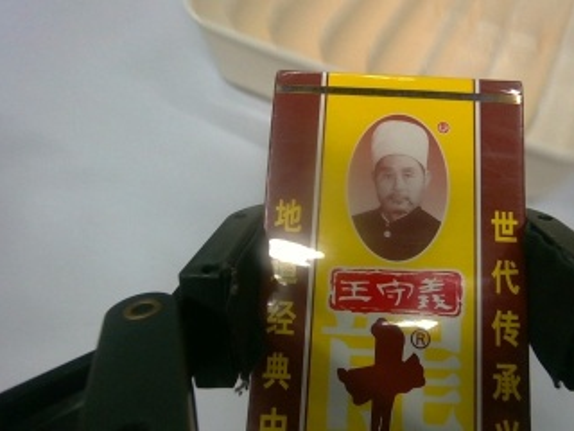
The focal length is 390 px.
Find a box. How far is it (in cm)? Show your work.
Position in the image: (397, 300)
Opposite edges: (269, 251), (521, 251)
Size in the image = 521 - 269 = 252 px
True size: about 4.8 cm
Depth = focal length * true size / size in the image = 390 * 4.8 / 252 = 7.4 cm
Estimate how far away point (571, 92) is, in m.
0.246
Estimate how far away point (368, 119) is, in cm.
8.0
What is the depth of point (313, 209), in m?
0.076
